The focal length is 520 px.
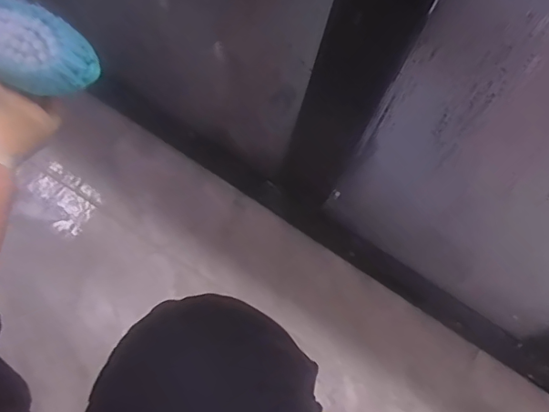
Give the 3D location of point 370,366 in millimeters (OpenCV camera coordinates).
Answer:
(126, 212, 672)

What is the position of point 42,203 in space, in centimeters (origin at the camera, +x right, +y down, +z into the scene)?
(-26.4, -0.3, 58.4)

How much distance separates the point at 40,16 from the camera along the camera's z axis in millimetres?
379

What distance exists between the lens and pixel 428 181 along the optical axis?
0.51 metres

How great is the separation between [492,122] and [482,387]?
41.4 cm

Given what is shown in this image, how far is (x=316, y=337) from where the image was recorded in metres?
0.68

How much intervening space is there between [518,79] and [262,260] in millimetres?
409

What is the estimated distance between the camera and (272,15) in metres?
0.45

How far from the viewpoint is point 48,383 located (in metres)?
0.63

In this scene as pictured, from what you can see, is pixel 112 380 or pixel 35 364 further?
pixel 35 364

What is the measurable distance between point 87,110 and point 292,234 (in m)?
0.31

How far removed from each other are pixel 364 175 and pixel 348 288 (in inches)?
7.78

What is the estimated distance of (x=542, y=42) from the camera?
0.34 m

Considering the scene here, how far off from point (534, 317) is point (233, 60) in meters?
0.43

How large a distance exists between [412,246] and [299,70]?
24.8 cm

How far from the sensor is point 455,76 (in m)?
0.40

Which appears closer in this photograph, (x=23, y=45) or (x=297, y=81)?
(x=23, y=45)

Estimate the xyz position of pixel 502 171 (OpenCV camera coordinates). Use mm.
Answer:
(194, -29, 445)

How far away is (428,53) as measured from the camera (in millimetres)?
396

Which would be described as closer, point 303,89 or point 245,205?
point 303,89

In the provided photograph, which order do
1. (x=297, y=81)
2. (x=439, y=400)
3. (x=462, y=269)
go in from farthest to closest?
(x=439, y=400) → (x=462, y=269) → (x=297, y=81)

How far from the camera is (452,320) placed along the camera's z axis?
66.6 cm

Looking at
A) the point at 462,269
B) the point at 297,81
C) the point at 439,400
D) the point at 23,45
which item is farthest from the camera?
the point at 439,400
